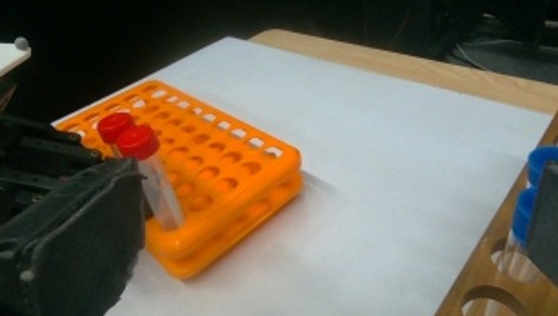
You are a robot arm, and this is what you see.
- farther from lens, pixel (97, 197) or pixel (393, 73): Pixel (393, 73).
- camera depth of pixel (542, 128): 348 mm.
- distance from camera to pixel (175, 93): 419 mm.
